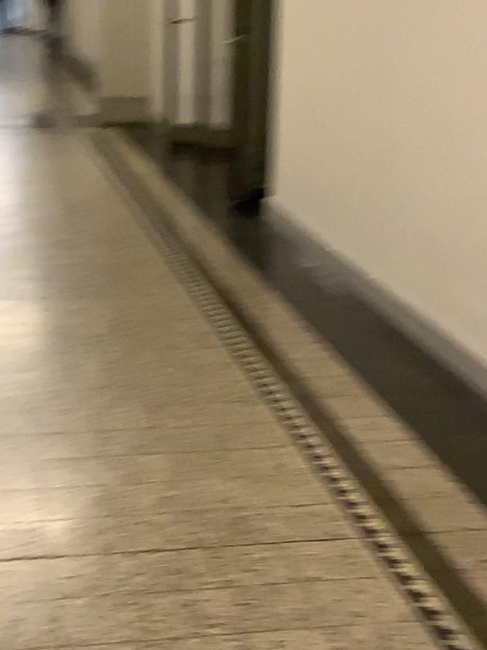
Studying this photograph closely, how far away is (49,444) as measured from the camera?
3605 mm

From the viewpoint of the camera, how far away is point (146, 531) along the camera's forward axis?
3.08 meters

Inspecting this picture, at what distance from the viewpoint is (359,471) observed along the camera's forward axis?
11.5 feet

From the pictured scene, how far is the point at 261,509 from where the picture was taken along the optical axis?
3.23 m

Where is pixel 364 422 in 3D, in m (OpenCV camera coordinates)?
(0.39, 0.32, 3.86)

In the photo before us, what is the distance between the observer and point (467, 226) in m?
4.30

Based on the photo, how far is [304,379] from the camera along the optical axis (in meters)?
4.23

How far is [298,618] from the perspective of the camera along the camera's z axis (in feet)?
8.86

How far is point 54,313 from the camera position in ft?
16.0

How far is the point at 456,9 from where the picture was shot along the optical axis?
14.0ft
